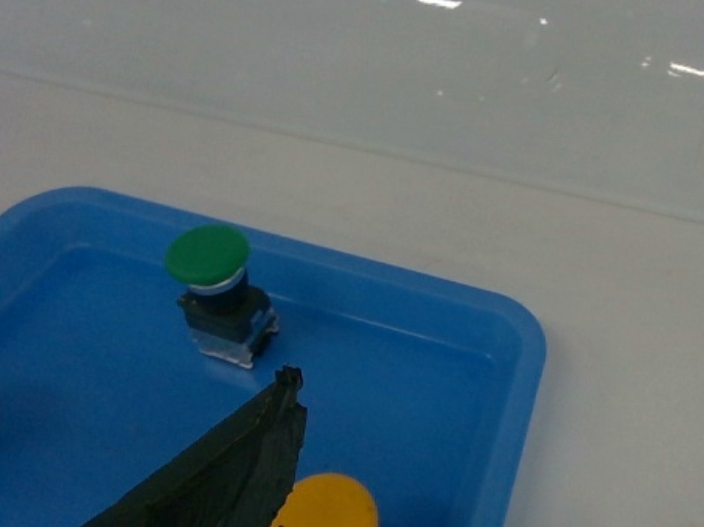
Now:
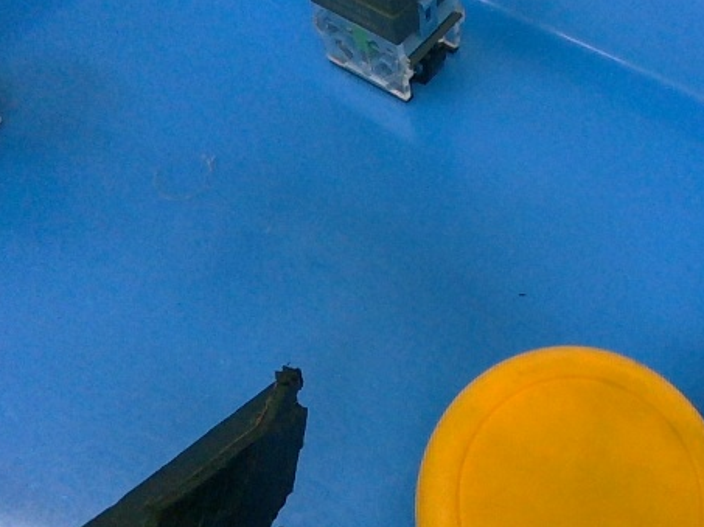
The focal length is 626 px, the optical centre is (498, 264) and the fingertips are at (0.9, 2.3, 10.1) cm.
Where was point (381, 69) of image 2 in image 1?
[233, 354]
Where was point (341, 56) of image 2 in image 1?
[208, 350]
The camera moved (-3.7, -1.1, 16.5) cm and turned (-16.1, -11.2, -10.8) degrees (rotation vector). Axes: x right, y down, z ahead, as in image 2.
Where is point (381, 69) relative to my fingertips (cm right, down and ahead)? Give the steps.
Match in image 1: (233, 354)
Lens distortion: small
With the camera's turn undone = (233, 354) rotated by (16.1, 11.2, 10.8) degrees = (371, 140)
Disparity in y = 140 - 69 = 71 px
Pixels from centre = 140 - 264 = -124 px
Depth = (focal length * move down - pixels from centre * move ahead) / disparity = (626 * (-1.1) - (-124) * 16.5) / 71 = (-688.6 - (-2046)) / 71 = 1357.4 / 71 = 19.1 cm
Right of the camera = (x - centre x) * depth / focal length = (381 - 498) * 19.1 / 626 = -3.6 cm
Down from the camera = (y - centre y) * depth / focal length = (69 - 264) * 19.1 / 626 = -5.9 cm
Offset = (right, down, depth) - fingertips = (-3.6, -5.9, 19.1) - (0.9, 2.3, 10.1) = (-4.5, -8.2, 9.0) cm
Between the fingers? no
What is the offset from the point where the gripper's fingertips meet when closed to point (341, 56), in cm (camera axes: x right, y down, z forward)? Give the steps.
Match in image 1: (208, 350)
Lens distortion: small
With the camera's turn undone = (208, 350) rotated by (16.1, 11.2, 10.8) degrees = (349, 132)
Disparity in y = 132 - 56 = 76 px
Pixels from centre = 132 - 264 = -132 px
Depth = (focal length * move down - pixels from centre * move ahead) / disparity = (626 * (-1.1) - (-132) * 16.5) / 76 = (-688.6 - (-2178)) / 76 = 1489.4 / 76 = 19.6 cm
Right of the camera = (x - centre x) * depth / focal length = (341 - 498) * 19.6 / 626 = -4.9 cm
Down from the camera = (y - centre y) * depth / focal length = (56 - 264) * 19.6 / 626 = -6.5 cm
Offset = (right, down, depth) - fingertips = (-4.9, -6.5, 19.6) - (0.9, 2.3, 10.1) = (-5.8, -8.8, 9.5) cm
Between the fingers? no
